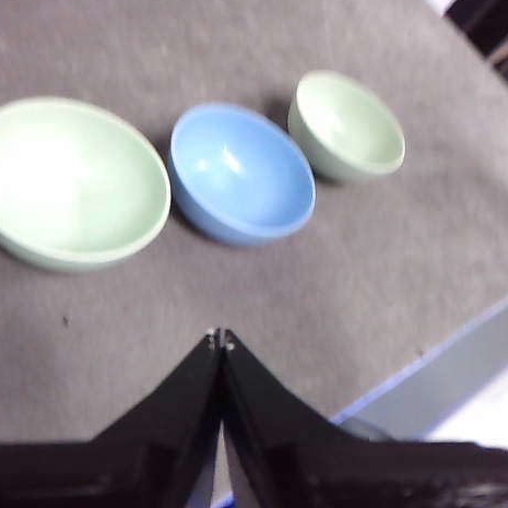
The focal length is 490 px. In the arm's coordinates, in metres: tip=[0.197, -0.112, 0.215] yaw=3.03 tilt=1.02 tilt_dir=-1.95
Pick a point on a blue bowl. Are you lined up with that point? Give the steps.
Blue bowl: at (241, 180)
Going straight down, the gripper lands at: (81, 484)
Offset right in the picture ≈ 0.110 m
Offset up in the picture ≈ 0.270 m
Picture right, in the arm's axes = (cos(yaw), sin(yaw)) = (cos(3.03), sin(3.03)) = (-0.994, 0.111)
Picture up, in the arm's axes = (-sin(yaw), cos(yaw)) = (-0.111, -0.994)
Move = offset right × picture right + offset up × picture up = 0.110 × (-0.994, 0.111) + 0.270 × (-0.111, -0.994) = (-0.139, -0.256) m
New position = tip + move = (0.197, -0.112) + (-0.139, -0.256) = (0.058, -0.368) m
Distance to move = √((-0.139)² + (-0.256)²) = 0.291 m
Lined up (within 0.02 m)? 0.291 ≥ 0.02, so no
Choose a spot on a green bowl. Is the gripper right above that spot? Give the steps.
Green bowl: at (67, 185)
Going straight down, the gripper lands at: (81, 484)
Offset right in the picture ≈ -0.045 m
Offset up in the picture ≈ 0.212 m
Picture right, in the arm's axes = (cos(yaw), sin(yaw)) = (cos(3.03), sin(3.03)) = (-0.994, 0.111)
Picture up, in the arm's axes = (-sin(yaw), cos(yaw)) = (-0.111, -0.994)
Move = offset right × picture right + offset up × picture up = -0.045 × (-0.994, 0.111) + 0.212 × (-0.111, -0.994) = (0.021, -0.216) m
New position = tip + move = (0.197, -0.112) + (0.021, -0.216) = (0.218, -0.328) m
Distance to move = √(0.021² + (-0.216)²) = 0.217 m
Lined up (within 0.02 m)? 0.217 ≥ 0.02, so no
